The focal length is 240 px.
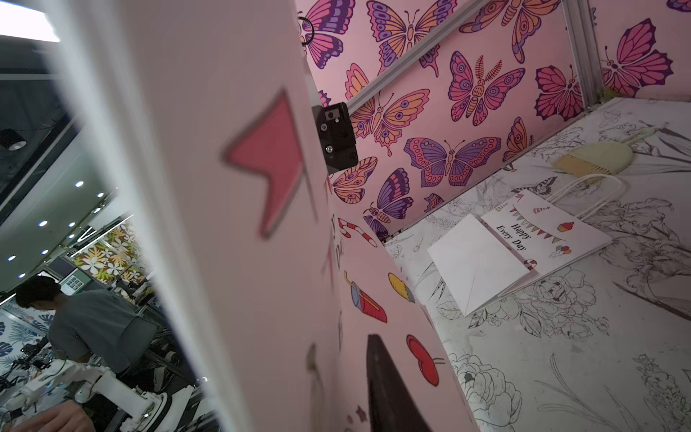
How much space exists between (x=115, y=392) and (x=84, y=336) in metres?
1.78

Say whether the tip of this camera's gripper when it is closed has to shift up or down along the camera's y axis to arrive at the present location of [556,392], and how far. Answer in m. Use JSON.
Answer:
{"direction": "down", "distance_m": 0.177}

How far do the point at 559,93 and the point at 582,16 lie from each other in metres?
0.17

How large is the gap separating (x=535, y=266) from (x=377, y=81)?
1.752 ft

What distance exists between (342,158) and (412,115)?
0.53 m

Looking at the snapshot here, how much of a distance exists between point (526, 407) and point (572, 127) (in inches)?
25.87

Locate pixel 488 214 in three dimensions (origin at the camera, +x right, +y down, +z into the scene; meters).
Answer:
(0.374, 0.006, 0.606)

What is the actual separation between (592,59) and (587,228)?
0.50 meters

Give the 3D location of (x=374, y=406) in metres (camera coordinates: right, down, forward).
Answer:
(0.010, 0.051, 0.068)

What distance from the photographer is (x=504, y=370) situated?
1.240 feet

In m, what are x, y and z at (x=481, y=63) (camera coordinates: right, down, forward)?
(0.384, -0.376, 0.657)

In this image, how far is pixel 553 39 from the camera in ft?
2.10

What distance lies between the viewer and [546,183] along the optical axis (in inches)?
22.43

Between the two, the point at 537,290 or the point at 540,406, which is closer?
the point at 540,406

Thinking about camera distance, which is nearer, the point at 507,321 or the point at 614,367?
the point at 614,367

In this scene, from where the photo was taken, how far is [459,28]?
0.62 meters

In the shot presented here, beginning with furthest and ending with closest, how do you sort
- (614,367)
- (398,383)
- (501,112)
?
(501,112) → (614,367) → (398,383)

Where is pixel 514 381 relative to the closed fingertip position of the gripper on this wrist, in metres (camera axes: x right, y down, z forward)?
(0.261, 0.186, 0.268)

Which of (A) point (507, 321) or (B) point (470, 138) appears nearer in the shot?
(A) point (507, 321)

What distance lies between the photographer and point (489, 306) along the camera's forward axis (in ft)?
1.50

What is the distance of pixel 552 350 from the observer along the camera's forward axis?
0.36 m

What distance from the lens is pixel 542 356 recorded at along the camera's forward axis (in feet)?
1.19

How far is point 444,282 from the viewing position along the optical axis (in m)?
0.56

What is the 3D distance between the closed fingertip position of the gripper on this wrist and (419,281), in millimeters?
557

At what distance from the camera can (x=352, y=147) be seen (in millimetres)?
269

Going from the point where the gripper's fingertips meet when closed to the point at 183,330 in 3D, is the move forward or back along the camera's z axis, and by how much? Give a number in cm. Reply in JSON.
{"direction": "back", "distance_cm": 5.4}

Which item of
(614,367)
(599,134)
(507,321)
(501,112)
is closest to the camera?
(614,367)
